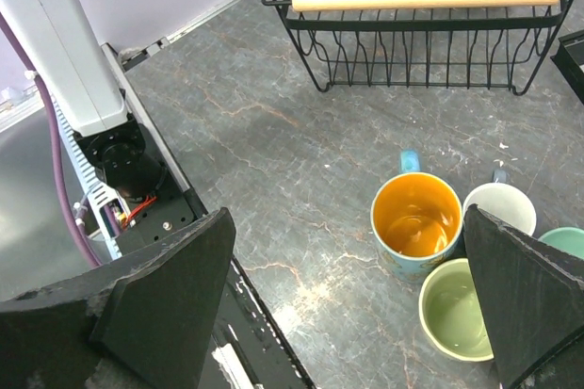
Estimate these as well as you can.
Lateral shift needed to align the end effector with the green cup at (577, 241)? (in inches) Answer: 8.9 inches right.
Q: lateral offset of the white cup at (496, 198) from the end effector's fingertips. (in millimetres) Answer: 148 millimetres right.
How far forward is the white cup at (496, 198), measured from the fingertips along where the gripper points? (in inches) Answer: Approximately 6.2 inches.
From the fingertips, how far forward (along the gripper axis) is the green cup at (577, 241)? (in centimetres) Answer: Approximately 12.0 centimetres.
